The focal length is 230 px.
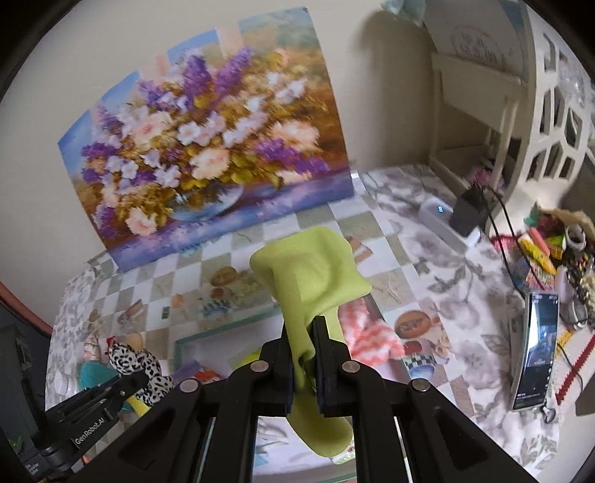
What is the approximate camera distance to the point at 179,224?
0.413 metres

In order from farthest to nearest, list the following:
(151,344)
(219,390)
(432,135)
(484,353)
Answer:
(432,135) > (151,344) > (484,353) > (219,390)

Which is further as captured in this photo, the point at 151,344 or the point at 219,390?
the point at 151,344

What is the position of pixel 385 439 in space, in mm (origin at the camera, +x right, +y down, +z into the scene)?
(22, 47, 43)

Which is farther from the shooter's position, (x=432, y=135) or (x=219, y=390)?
(x=432, y=135)

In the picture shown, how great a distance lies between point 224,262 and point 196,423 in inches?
14.34

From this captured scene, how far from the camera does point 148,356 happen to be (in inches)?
6.35

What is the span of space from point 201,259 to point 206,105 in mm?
288

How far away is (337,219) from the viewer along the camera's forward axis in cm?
39.6

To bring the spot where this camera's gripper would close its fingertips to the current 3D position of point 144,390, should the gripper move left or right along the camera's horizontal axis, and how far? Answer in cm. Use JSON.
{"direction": "left", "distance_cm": 14.6}

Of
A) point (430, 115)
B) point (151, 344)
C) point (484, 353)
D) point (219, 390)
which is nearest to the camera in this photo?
point (219, 390)

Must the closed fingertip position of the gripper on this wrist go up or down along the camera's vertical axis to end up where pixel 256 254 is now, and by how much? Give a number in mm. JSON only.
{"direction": "up", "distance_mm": 42}

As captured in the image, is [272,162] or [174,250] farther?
[174,250]

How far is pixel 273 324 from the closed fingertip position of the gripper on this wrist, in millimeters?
189

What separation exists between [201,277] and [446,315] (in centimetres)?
40.5

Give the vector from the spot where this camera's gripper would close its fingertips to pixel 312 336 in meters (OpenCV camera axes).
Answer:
(0.004, -0.001, -0.023)

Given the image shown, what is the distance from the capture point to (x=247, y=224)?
1.424ft

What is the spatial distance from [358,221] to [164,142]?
1.238 feet

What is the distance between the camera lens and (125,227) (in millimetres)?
392

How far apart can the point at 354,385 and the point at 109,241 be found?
587 mm

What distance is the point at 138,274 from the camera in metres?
0.440

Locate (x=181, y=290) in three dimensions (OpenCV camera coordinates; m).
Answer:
(-0.223, 0.054, 0.382)

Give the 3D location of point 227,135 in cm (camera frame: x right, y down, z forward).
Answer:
(-12.6, -21.4, 33.1)

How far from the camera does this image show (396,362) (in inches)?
9.44

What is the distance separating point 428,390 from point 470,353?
25.4 cm

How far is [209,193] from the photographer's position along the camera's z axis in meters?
0.386

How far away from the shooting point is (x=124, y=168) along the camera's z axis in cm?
32.1
